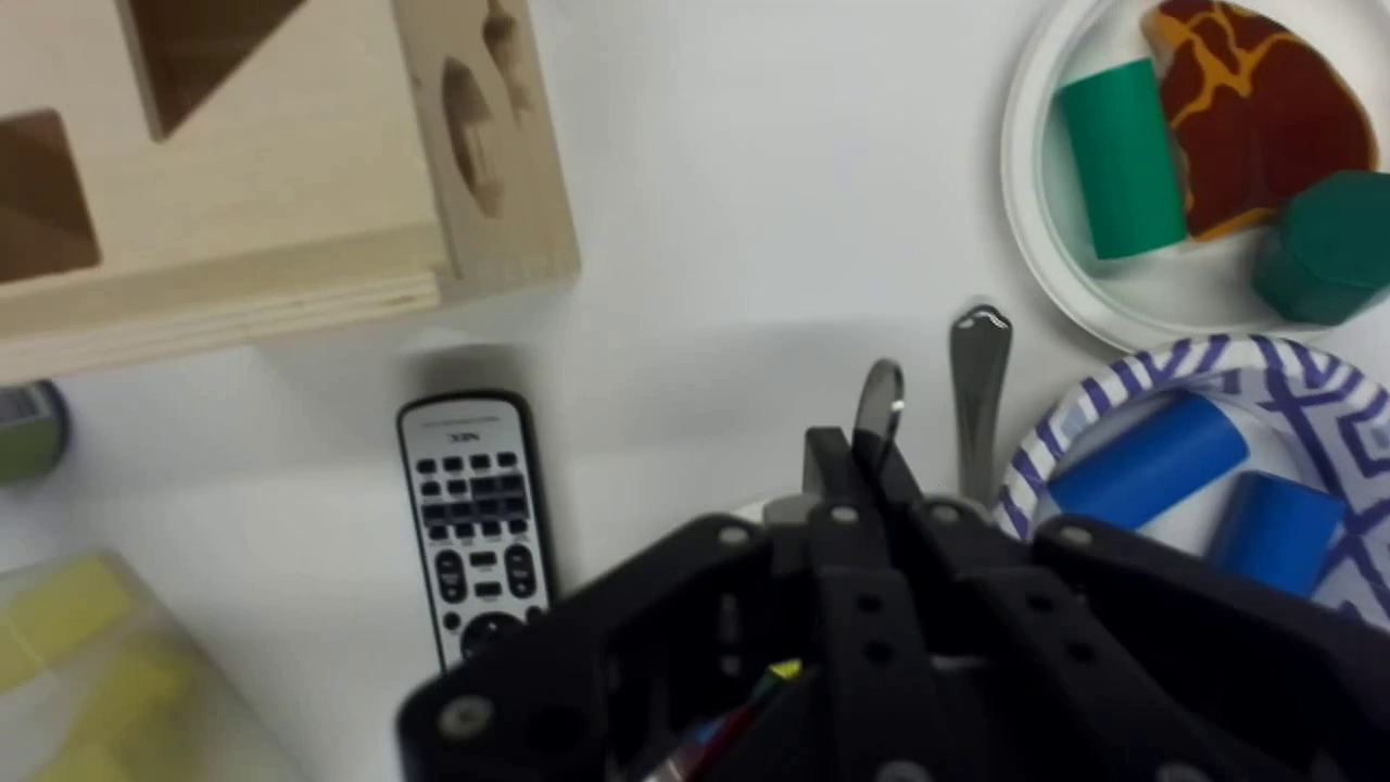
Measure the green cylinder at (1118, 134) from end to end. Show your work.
Real size ≈ 6.0 cm
Opposite edges: (1103, 72), (1147, 251)
Apparent size = √((1147 - 1103)² + (251 - 72)²) = 184 px
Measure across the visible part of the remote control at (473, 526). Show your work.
Real size ≈ 4.9 cm
Opposite edges: (417, 537), (546, 514)
Apparent size = √((546 - 417)² + (537 - 514)²) = 131 px
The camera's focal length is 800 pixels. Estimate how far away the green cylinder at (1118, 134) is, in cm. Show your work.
Depth = focal length × real size / apparent size = 800 × 6.0 / 184 = 26.1 cm
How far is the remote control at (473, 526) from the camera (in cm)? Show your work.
Depth = focal length × real size / apparent size = 800 × 4.9 / 131 = 29.9 cm
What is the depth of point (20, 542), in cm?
33.8
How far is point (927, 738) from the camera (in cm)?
7.4
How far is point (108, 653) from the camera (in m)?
0.311
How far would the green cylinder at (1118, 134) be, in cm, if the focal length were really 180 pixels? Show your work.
Depth = focal length × real size / apparent size = 180 × 6.0 / 184 = 5.9 cm
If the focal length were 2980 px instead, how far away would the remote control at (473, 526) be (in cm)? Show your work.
Depth = focal length × real size / apparent size = 2980 × 4.9 / 131 = 111.5 cm
